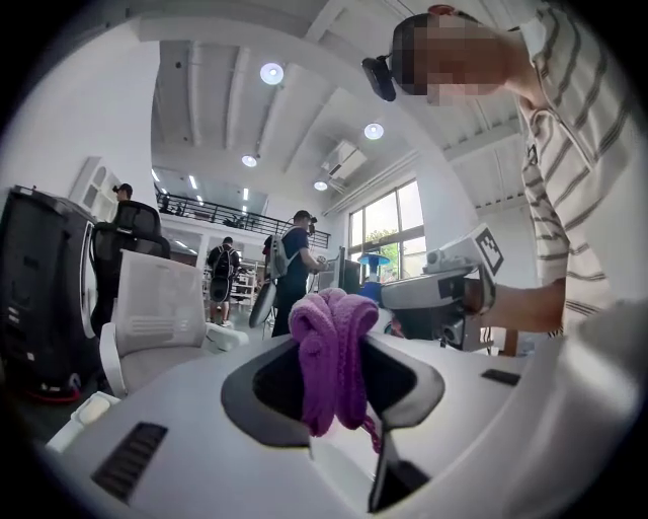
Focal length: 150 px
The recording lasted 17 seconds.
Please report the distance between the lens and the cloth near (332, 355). 8 cm
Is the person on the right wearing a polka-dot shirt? No, the shirt is striped.
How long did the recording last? It lasted 17 seconds.
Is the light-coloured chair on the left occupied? No, the chair is empty.
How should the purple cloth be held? Gently but securely, without snagging it
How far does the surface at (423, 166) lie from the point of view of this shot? 335 cm
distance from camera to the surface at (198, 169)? 444 cm
